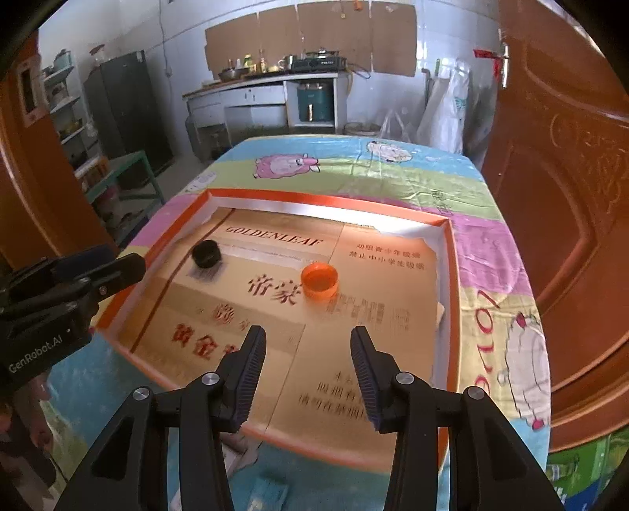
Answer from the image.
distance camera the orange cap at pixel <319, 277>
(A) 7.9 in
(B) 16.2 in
(A) 7.9 in
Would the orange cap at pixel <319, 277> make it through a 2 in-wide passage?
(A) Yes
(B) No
(A) Yes
